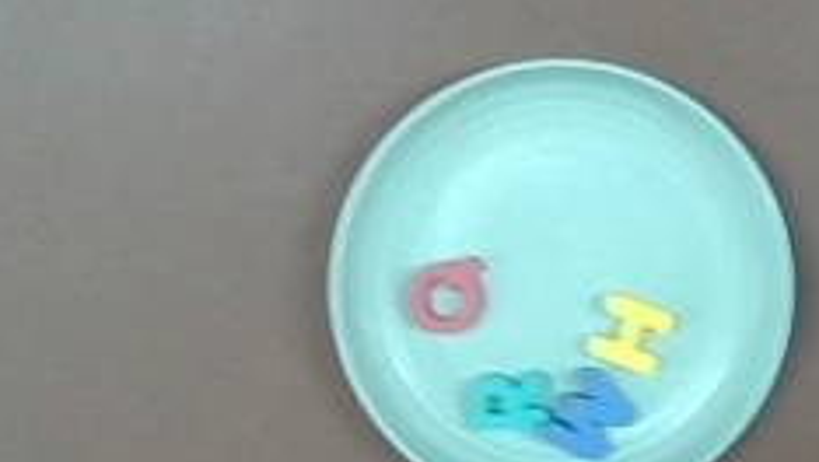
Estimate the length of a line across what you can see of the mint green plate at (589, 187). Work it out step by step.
Actual size ≈ 20.1 cm
Edges: (330, 287), (792, 287)
Size in pixels = 792 - 330 = 462 px
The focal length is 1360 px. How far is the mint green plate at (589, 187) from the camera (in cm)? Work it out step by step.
Distance from the camera = focal length * actual size / size in pixels = 1360 * 20.1 / 462 = 59.2 cm
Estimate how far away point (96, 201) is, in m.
0.598
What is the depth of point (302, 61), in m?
0.591
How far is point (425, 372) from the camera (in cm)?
61.4
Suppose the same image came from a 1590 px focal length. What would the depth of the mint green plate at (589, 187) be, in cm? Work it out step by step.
Distance from the camera = focal length * actual size / size in pixels = 1590 * 20.1 / 462 = 69.2 cm
